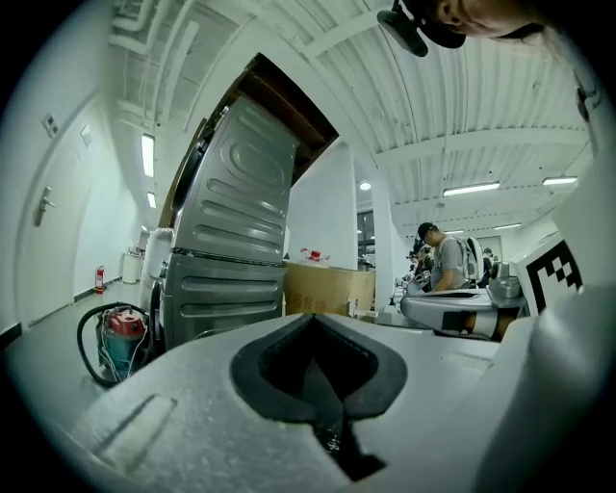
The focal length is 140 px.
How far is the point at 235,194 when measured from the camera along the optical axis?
52.8cm

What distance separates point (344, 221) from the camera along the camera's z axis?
4.626 feet

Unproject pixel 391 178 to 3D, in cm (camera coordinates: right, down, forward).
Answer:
(150.6, -121.1, 234.9)

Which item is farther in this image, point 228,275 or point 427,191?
point 427,191

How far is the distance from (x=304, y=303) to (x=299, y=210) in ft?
4.05

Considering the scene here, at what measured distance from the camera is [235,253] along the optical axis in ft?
1.71

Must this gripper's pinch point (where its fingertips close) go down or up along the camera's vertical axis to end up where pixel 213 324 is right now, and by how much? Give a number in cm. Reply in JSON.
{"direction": "down", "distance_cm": 23.6}

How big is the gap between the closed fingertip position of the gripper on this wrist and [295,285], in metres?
0.83

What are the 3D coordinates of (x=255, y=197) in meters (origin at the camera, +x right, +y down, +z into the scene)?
(-0.239, -0.204, 0.603)

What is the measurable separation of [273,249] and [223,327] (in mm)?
389

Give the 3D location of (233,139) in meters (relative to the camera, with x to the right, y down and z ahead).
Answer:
(-0.332, -0.457, 0.509)

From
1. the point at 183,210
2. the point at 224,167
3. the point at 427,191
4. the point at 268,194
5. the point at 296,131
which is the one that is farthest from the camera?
the point at 427,191

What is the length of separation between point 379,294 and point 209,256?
1.93 m

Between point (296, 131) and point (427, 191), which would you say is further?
point (427, 191)

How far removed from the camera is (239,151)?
53.6 centimetres

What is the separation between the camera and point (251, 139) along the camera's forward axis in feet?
1.91

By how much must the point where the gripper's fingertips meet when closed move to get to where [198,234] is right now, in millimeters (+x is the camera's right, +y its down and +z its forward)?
(-381, -86, 310)

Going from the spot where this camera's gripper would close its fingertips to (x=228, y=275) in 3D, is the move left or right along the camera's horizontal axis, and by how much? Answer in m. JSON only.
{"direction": "left", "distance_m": 0.309}

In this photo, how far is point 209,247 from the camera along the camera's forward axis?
1.463ft

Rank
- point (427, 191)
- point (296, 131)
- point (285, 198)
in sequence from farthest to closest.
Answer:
1. point (427, 191)
2. point (296, 131)
3. point (285, 198)

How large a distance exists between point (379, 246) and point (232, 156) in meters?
1.96

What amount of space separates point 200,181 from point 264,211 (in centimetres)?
28.9

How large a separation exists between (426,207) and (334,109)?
310.1 cm

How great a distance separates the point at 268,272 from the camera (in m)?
0.63

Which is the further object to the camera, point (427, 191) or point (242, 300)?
point (427, 191)

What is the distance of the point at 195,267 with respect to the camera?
405 millimetres

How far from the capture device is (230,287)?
1.621 ft
